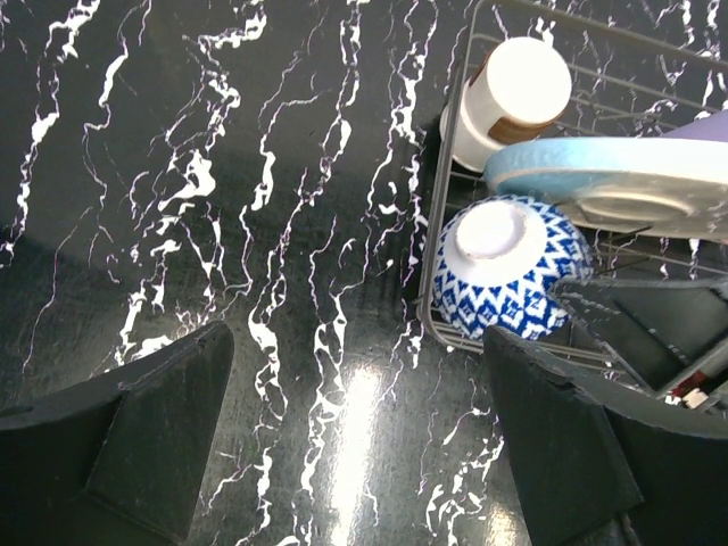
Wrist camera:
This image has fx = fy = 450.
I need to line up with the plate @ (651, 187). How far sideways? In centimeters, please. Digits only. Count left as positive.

-16.7

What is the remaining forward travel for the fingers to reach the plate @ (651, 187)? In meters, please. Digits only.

0.125

